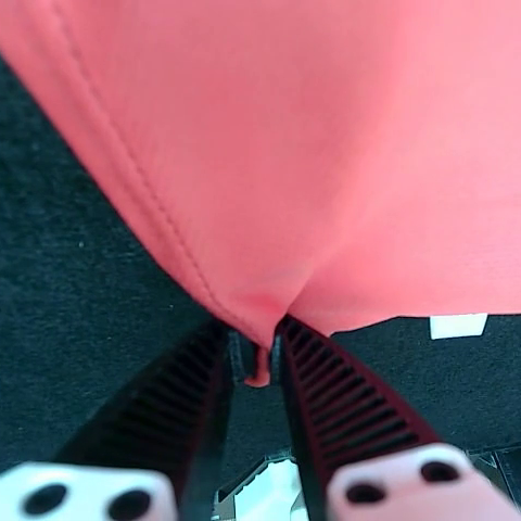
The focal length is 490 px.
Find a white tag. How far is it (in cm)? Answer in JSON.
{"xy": [457, 325], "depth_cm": 17.4}
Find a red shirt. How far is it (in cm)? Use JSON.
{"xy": [379, 163], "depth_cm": 11.1}
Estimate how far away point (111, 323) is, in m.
0.140
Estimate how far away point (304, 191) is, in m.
0.111
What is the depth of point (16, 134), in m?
0.095
